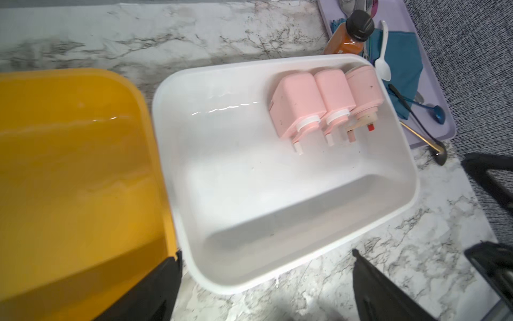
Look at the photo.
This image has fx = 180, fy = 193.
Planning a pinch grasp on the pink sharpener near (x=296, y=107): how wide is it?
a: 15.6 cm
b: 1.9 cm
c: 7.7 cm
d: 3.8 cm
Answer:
c: 7.7 cm
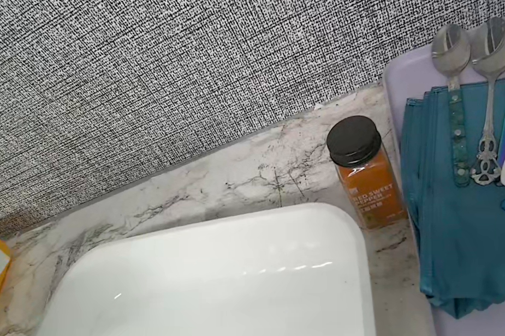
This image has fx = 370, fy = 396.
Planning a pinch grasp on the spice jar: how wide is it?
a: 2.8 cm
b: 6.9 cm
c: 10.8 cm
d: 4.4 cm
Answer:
d: 4.4 cm
